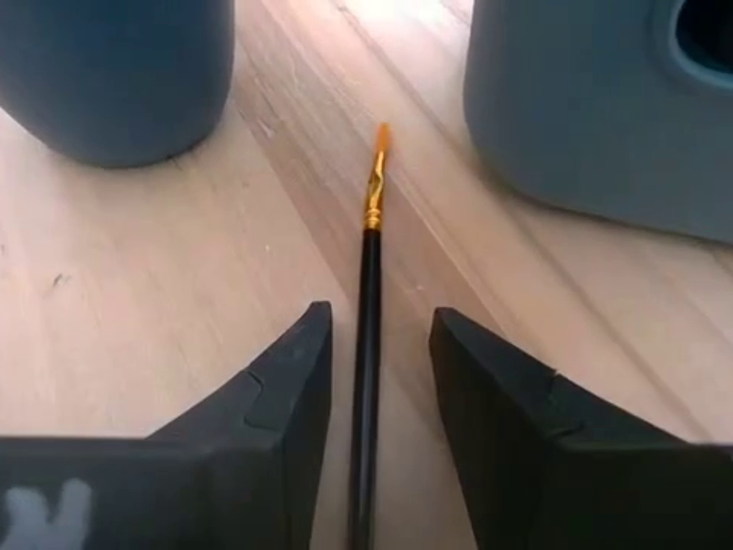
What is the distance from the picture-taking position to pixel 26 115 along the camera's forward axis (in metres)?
0.104

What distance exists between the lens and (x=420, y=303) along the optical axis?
111 millimetres

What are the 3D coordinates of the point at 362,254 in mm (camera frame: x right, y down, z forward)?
(-1, -5, 114)

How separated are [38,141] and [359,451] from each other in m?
0.113

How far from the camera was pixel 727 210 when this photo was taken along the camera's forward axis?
0.111 meters

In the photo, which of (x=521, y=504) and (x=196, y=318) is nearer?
(x=521, y=504)

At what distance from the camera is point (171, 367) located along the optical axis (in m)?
0.100

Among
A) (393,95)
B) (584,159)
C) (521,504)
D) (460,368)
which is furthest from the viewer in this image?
(393,95)

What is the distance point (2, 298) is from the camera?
10.4 centimetres

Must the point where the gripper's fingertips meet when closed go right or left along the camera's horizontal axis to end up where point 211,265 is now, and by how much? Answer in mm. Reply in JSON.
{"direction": "left", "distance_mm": 41}

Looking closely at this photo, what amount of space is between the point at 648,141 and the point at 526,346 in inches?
1.88

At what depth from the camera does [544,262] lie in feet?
0.388

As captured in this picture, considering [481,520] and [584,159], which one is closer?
[481,520]

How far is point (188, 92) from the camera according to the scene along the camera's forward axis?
11.2cm

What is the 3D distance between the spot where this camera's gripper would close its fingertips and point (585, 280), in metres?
0.049

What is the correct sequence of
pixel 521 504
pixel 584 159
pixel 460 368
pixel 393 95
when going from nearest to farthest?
pixel 521 504 → pixel 460 368 → pixel 584 159 → pixel 393 95

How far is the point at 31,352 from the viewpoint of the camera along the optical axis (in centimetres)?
9.9

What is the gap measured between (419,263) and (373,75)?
0.063m

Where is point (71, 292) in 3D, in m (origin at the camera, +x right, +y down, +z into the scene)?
(-0.065, 0.004, 0.106)

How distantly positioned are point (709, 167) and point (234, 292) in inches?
4.03

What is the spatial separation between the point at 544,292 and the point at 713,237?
4.3 centimetres

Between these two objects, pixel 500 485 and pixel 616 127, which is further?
pixel 616 127

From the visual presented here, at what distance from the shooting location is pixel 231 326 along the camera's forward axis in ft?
0.345

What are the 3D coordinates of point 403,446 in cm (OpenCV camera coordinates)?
(0.7, 3.4, 9.7)

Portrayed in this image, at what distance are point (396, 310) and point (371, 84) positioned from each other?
0.070 meters

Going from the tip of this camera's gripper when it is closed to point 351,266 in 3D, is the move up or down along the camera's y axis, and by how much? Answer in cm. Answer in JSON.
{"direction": "up", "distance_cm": 2.1}

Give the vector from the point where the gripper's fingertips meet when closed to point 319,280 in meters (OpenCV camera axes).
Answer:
(-0.016, -0.018, 0.002)
